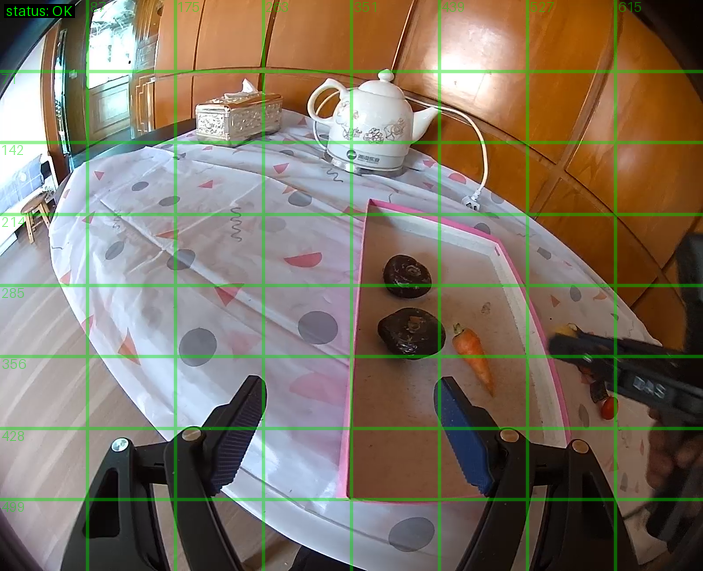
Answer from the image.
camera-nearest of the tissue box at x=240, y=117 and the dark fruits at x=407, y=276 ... The dark fruits
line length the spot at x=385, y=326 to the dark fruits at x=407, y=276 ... 0.062 m
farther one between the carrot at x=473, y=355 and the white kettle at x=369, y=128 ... The white kettle
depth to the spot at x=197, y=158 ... 0.380 m
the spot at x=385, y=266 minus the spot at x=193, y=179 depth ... -0.088 m
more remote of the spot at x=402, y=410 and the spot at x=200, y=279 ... The spot at x=200, y=279
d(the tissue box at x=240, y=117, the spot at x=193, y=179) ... 0.191 m
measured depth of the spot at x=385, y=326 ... 0.195 m
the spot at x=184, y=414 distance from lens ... 0.157 m
